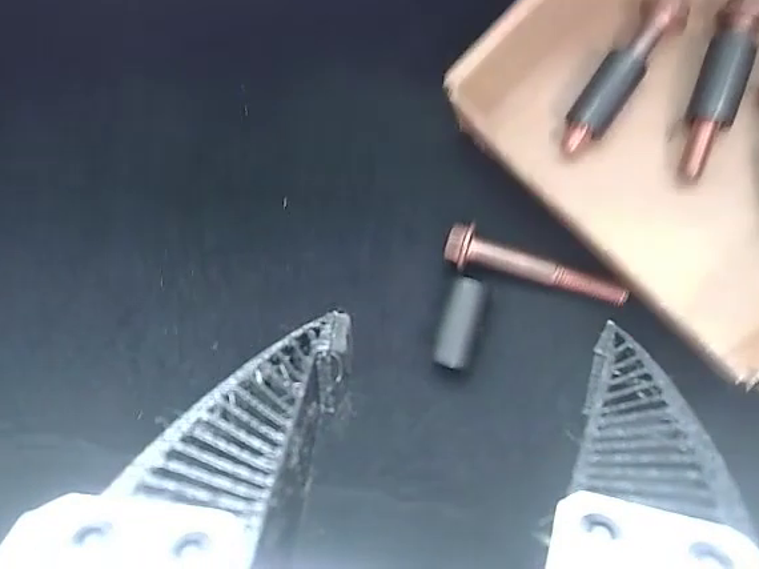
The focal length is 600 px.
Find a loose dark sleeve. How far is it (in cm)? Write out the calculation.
Pixel: (458, 319)
Edge pixels: (447, 368), (472, 278)
Size in the image = √((472 − 447)² + (368 − 278)²) = 93 px
Real size ≈ 3.8 cm
Depth = focal length × real size / size in the image = 600 × 3.8 / 93 = 24.5 cm
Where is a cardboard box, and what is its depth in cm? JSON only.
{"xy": [538, 129], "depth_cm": 25.8}
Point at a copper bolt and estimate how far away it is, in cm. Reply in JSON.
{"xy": [531, 267], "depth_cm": 24.6}
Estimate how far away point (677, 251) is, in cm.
23.3
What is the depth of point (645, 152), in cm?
24.3
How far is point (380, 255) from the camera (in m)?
0.271
